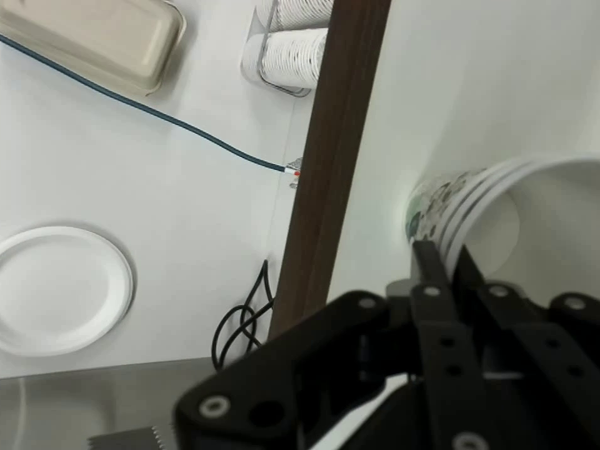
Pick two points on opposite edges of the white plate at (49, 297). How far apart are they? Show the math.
Physical size ≈ 22.2 cm
Edges: (50, 227), (50, 355)
Apparent size = 355 - 227 = 128 px
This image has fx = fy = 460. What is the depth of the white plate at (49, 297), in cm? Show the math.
Distance from the camera = focal length · physical size / apparent size = 460 · 22.2 / 128 = 79.8 cm
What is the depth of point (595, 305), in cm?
11.8
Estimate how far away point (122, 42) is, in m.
0.675
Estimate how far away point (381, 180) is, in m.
0.265
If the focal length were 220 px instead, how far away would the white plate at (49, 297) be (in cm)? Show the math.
Distance from the camera = focal length · physical size / apparent size = 220 · 22.2 / 128 = 38.2 cm
